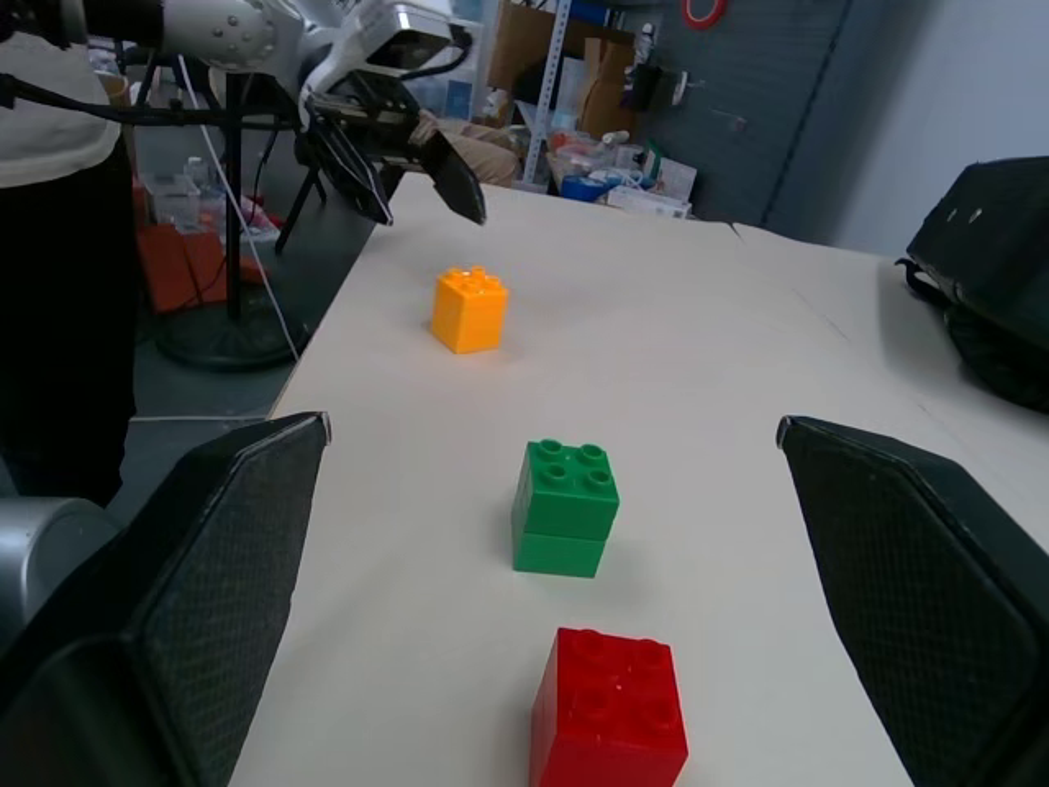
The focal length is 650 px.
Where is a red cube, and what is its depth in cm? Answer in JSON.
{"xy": [607, 712], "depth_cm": 15.5}
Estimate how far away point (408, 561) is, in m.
0.24
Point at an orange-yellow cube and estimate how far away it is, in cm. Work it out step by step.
Pixel: (471, 299)
Endpoints: (464, 351), (474, 268)
Size in the image = sqrt((474 - 464)^2 + (351 - 268)^2) = 84 px
Real size ≈ 4.8 cm
Distance = focal length * real size / size in the image = 650 * 4.8 / 84 = 37.1 cm
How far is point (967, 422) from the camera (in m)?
0.43
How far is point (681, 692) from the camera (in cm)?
20.7
